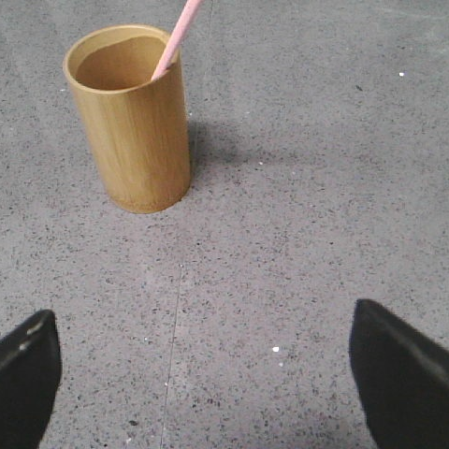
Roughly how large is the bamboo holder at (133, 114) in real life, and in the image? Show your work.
Real span ~ 14.7 cm
Edges: (109, 27), (170, 205)
Apparent span = sqrt((170 - 109)**2 + (205 - 27)**2) = 188 px
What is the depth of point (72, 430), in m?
0.293
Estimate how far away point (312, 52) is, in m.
0.539
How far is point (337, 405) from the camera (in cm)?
29.5
